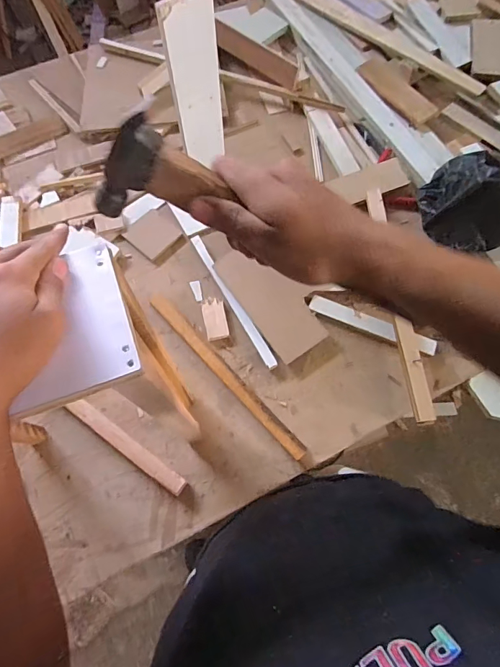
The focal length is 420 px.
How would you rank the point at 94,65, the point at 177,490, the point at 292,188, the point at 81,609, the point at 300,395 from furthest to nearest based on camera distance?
1. the point at 81,609
2. the point at 94,65
3. the point at 300,395
4. the point at 177,490
5. the point at 292,188

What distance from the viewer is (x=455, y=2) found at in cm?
108.7

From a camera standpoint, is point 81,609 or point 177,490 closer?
point 177,490

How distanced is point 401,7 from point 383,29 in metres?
0.084

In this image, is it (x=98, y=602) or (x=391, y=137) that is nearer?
(x=391, y=137)

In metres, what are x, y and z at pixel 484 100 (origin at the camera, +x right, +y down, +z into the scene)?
(0.578, -0.575, 1.029)

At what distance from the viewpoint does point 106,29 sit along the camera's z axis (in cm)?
213.3

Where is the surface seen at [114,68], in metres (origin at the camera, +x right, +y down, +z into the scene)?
(-0.340, -0.666, 1.053)

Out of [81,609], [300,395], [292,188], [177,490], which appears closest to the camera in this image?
[292,188]

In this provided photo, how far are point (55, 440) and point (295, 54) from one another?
1107 mm

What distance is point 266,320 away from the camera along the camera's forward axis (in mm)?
829

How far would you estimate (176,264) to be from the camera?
2.934 ft

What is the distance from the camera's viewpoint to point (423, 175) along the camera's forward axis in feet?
2.976

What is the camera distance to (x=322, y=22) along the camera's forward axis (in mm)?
1092

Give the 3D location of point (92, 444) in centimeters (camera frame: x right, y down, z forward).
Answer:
(-27.5, 19.5, 74.8)

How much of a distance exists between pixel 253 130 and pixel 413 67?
42.9 cm

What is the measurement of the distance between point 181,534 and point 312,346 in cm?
39.9

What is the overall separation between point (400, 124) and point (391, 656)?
3.411 feet

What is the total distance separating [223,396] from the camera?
2.584ft

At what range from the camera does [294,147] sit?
3.298ft

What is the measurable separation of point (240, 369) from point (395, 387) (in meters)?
0.292

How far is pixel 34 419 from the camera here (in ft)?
2.494
